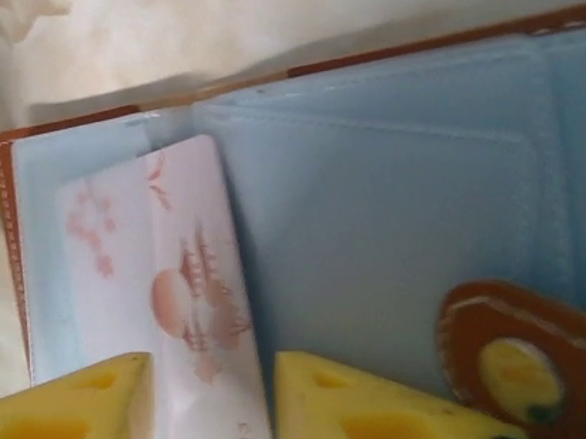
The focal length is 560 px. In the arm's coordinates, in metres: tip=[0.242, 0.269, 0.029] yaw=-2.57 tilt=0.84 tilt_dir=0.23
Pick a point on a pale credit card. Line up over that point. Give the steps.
Pale credit card: pixel (162, 249)
Going straight down, the gripper lands at: (252, 359)
Offset right in the picture ≈ -0.022 m
Offset up in the picture ≈ 0.015 m
Picture right, in the arm's axes = (cos(yaw), sin(yaw)) = (cos(-2.57), sin(-2.57)) = (-0.841, -0.541)
Picture up, in the arm's axes = (-sin(yaw), cos(yaw)) = (0.541, -0.841)
Move = offset right · picture right + offset up · picture up = -0.022 · (-0.841, -0.541) + 0.015 · (0.541, -0.841) = (0.027, -0.001) m
New position = tip + move = (0.242, 0.269) + (0.027, -0.001) = (0.269, 0.268) m
Length of the move = √(0.027² + (-0.001)²) = 0.027 m
Lined up before moving (within 0.02 m)? 0.027 ≥ 0.02, so no
